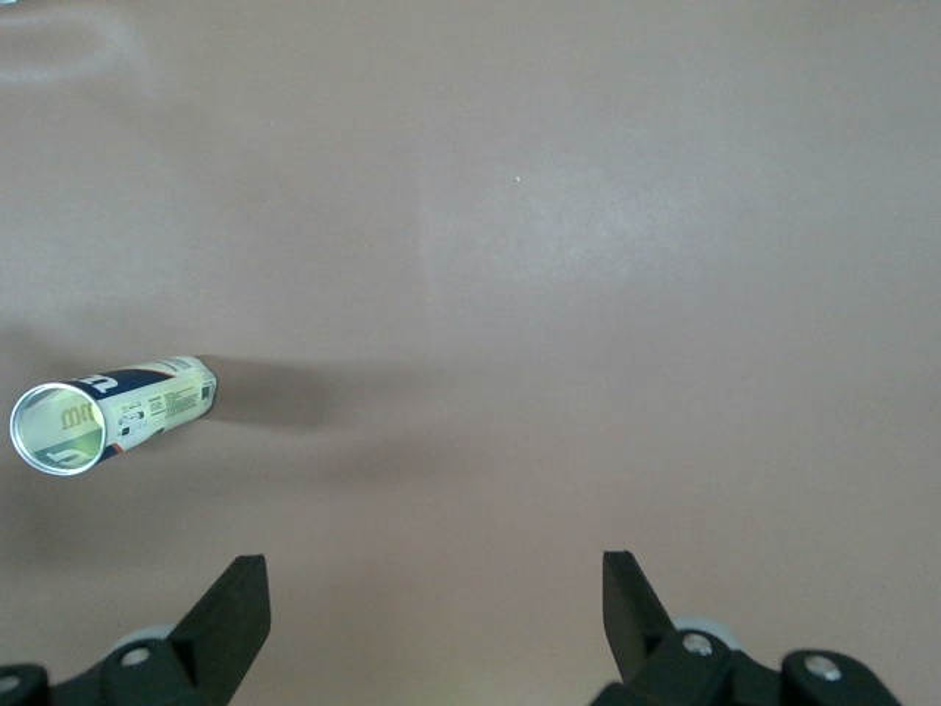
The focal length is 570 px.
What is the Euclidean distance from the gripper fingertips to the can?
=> 40.7cm
